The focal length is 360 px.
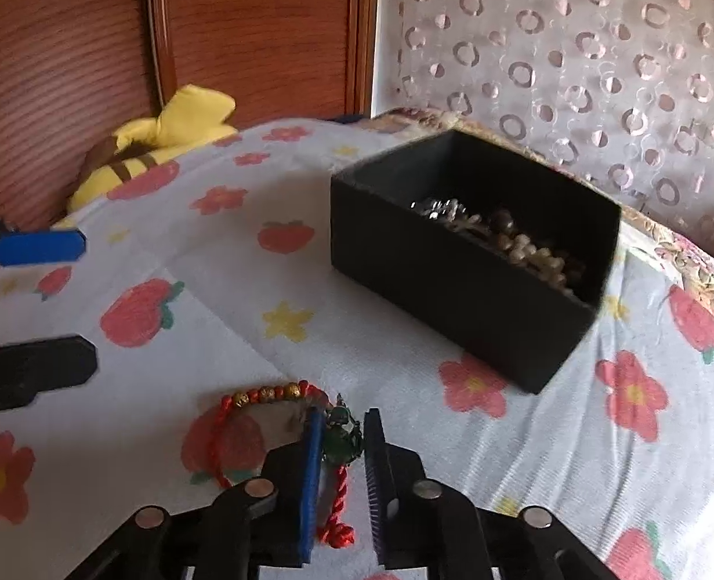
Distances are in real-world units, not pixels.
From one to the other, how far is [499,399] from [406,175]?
13.7 cm

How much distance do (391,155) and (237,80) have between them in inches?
33.58

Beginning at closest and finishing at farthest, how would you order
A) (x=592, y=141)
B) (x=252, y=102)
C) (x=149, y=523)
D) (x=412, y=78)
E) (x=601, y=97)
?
1. (x=149, y=523)
2. (x=252, y=102)
3. (x=601, y=97)
4. (x=592, y=141)
5. (x=412, y=78)

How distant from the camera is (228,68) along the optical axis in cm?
75.5

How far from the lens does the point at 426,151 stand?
21.2 centimetres

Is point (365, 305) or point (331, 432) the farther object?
point (365, 305)

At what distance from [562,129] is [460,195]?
1853mm

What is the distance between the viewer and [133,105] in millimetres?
624

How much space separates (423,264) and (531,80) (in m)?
1.977

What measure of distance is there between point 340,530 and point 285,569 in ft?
0.078

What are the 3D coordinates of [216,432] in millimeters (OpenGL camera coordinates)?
(-56, -55, -125)

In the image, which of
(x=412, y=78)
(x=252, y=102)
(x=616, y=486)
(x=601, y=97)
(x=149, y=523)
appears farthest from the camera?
(x=412, y=78)

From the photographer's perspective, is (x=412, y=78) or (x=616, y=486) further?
(x=412, y=78)

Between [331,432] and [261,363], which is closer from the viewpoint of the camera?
[331,432]

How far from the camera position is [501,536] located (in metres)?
0.062

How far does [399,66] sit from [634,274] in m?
2.170

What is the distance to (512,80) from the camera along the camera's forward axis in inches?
61.70

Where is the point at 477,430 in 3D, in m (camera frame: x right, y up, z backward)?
(0.050, -0.056, -0.132)

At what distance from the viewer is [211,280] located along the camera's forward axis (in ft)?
0.624

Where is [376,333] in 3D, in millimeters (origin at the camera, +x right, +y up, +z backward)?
(9, -20, -167)

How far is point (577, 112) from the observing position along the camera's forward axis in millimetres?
1441

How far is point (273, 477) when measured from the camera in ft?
0.262

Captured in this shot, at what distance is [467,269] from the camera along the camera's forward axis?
13.6 cm
